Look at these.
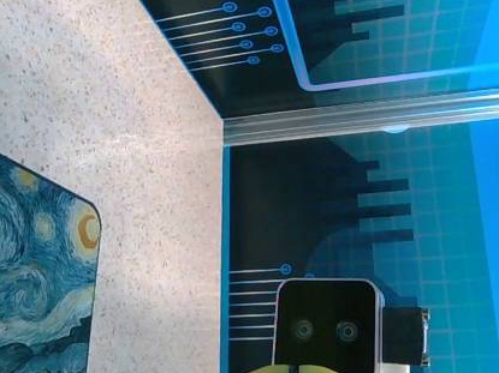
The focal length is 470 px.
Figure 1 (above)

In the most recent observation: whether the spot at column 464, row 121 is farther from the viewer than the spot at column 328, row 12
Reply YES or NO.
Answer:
YES
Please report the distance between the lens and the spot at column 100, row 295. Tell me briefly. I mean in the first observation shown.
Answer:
Roughly 0.409 m from the viewpoint.
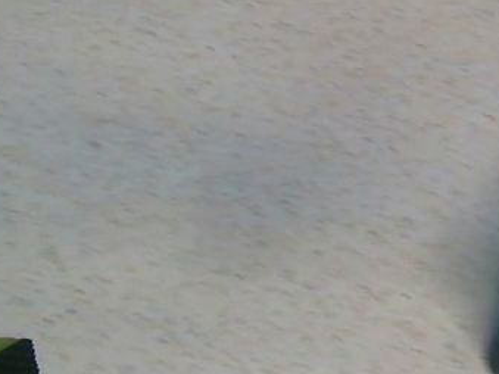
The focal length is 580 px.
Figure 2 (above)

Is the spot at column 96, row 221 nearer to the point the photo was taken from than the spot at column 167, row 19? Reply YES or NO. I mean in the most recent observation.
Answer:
YES
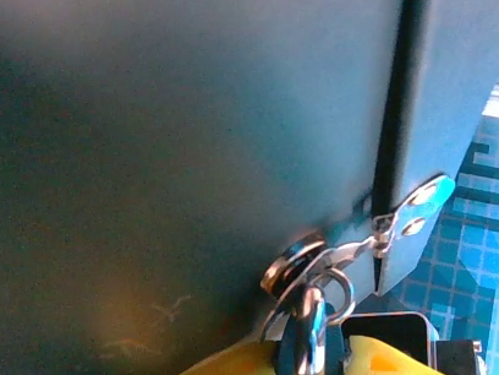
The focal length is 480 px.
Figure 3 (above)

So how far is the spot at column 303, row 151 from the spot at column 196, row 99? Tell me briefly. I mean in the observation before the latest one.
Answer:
Just about 0.085 m.
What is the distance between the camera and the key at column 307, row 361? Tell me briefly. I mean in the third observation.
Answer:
About 0.071 m from the camera.
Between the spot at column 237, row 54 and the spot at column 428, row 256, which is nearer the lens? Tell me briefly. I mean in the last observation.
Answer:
I'd say the spot at column 237, row 54.
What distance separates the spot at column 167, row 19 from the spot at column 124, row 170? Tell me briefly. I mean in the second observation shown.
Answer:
Around 0.137 m.
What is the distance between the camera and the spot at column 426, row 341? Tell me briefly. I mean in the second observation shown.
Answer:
Maybe 0.336 m.
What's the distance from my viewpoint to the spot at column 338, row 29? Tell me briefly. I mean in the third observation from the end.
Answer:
About 0.627 m.
